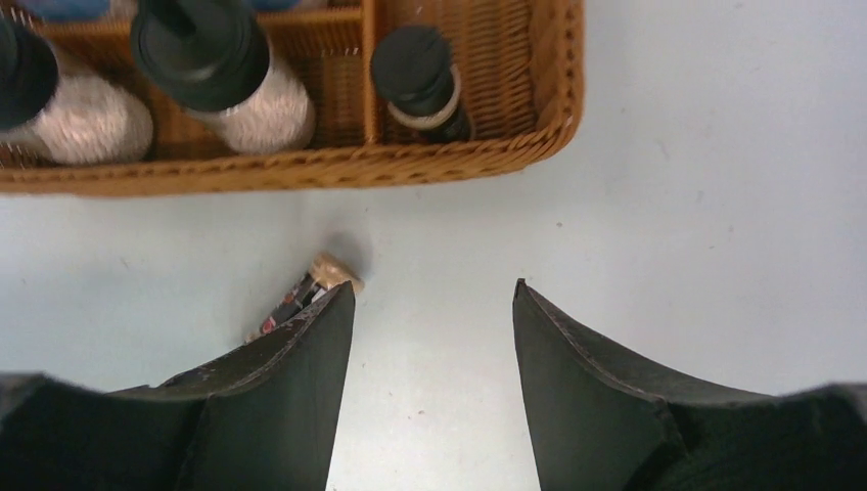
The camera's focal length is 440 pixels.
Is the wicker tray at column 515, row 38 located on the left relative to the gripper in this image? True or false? false
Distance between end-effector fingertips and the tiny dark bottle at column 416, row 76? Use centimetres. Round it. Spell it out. eleven centimetres
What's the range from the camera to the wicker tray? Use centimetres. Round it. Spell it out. thirty-two centimetres
